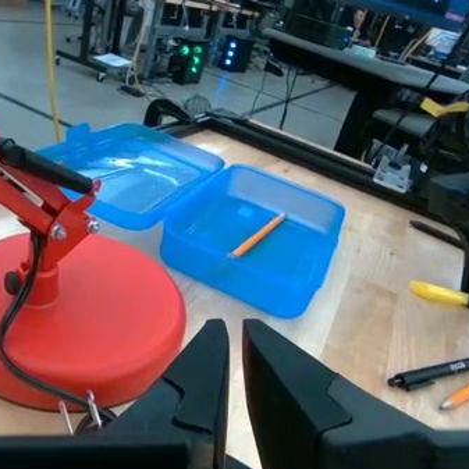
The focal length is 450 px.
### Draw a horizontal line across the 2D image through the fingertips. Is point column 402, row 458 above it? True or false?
False

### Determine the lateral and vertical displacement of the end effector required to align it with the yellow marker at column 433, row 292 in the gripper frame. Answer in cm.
23 centimeters to the right, 13 centimeters down

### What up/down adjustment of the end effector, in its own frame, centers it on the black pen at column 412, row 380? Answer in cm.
14 centimeters down

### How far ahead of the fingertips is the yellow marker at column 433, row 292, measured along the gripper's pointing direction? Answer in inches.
~12 inches

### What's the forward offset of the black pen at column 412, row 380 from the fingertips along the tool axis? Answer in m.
~0.18 meters

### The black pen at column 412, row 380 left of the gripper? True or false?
False

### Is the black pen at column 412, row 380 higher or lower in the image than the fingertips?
Lower

